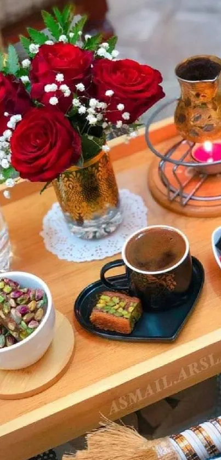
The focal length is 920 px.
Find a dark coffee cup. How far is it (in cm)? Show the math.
Pixel: (148, 257)
Edge pixels: (145, 310), (165, 225)
Span in pixels = √((165 - 145)² + (310 - 225)²) = 87 px
True span ≈ 8.3 cm
Depth = focal length · true span / span in pixels = 920 · 8.3 / 87 = 87.8 cm
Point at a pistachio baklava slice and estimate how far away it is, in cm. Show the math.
Pixel: (116, 312)
Edge pixels: (91, 312), (142, 312)
Span in pixels = 142 - 91 = 51 px
True span ≈ 4.8 cm
Depth = focal length · true span / span in pixels = 920 · 4.8 / 51 = 86.6 cm
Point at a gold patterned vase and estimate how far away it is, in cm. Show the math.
Pixel: (90, 197)
Edge pixels: (87, 161), (92, 238)
Span in pixels = √((92 - 87)² + (238 - 161)²) = 77 px
True span ≈ 8.0 cm
Depth = focal length · true span / span in pixels = 920 · 8.0 / 77 = 95.6 cm
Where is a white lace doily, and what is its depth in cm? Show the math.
Pixel: (97, 246)
Edge pixels: (45, 245), (145, 217)
Span in pixels = √((145 - 45)² + (245 - 217)²) = 104 px
True span ≈ 11.3 cm
Depth = focal length · true span / span in pixels = 920 · 11.3 / 104 = 100.0 cm
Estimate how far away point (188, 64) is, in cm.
95.7
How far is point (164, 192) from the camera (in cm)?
102.2
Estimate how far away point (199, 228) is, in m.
0.978
